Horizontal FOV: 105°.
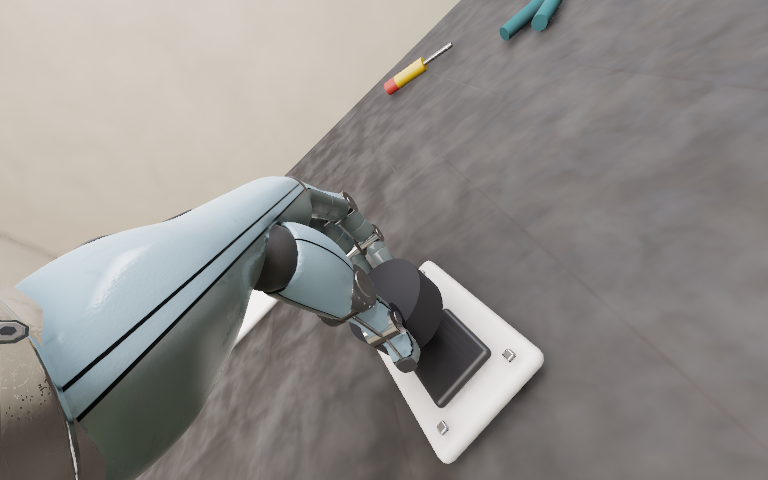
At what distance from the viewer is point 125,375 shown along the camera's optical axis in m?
0.05

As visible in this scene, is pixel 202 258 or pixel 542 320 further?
pixel 542 320

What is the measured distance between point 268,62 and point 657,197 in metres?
2.17

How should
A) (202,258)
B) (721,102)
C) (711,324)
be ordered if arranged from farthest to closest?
(721,102), (711,324), (202,258)

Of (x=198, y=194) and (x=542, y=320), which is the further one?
(x=198, y=194)

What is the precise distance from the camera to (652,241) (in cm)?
18.0

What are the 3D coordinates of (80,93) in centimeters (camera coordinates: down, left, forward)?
(-84.9, 175.9, 173.1)

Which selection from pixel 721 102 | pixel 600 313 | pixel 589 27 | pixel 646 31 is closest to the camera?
pixel 600 313

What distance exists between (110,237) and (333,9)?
2.20 meters

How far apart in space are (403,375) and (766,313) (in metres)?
0.19

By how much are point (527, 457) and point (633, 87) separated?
0.29 meters

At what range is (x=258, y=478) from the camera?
276 mm

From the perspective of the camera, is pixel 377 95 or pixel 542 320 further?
pixel 377 95

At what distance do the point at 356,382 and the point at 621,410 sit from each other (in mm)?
189

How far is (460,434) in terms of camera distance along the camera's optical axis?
17.7cm

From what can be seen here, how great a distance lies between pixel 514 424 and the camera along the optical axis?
0.568 ft

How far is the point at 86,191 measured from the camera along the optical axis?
2.03 m

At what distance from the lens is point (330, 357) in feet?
1.00

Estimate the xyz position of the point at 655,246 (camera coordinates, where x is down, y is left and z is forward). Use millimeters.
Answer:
(4, -161, 178)

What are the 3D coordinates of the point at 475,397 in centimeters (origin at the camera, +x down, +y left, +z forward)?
(9.6, -5.6, 18.2)

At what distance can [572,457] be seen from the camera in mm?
150

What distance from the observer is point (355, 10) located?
180.0 centimetres

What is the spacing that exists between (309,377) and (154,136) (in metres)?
2.30
